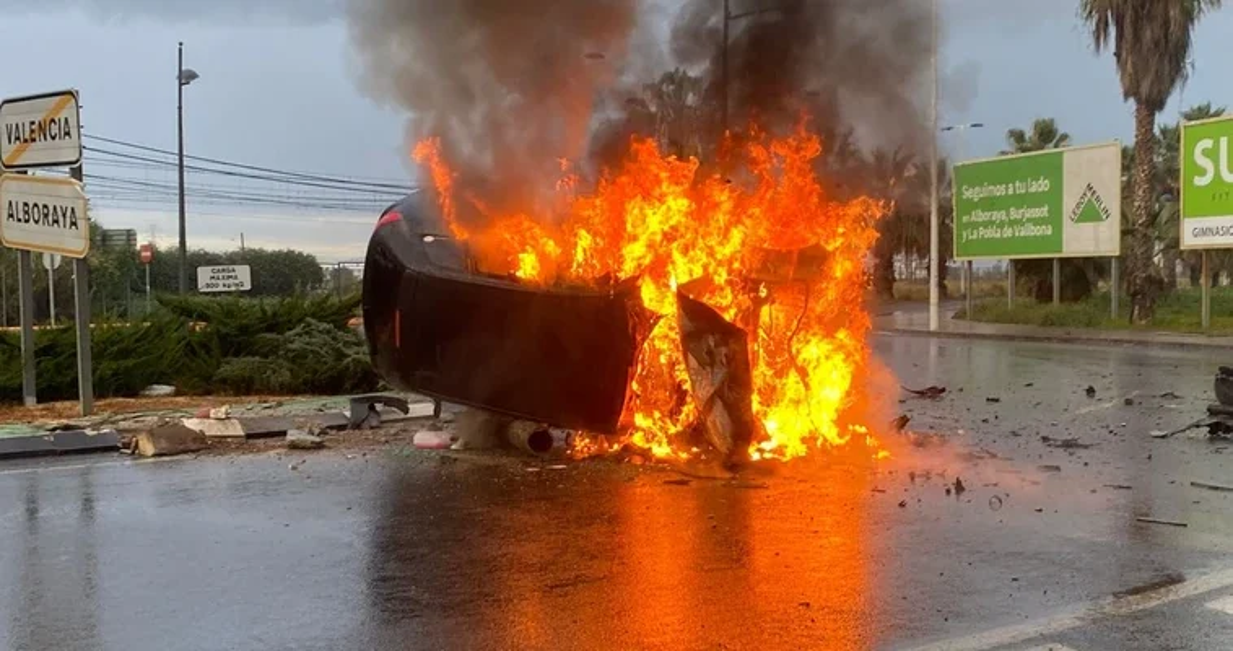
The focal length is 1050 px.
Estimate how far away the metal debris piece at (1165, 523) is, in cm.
596.9
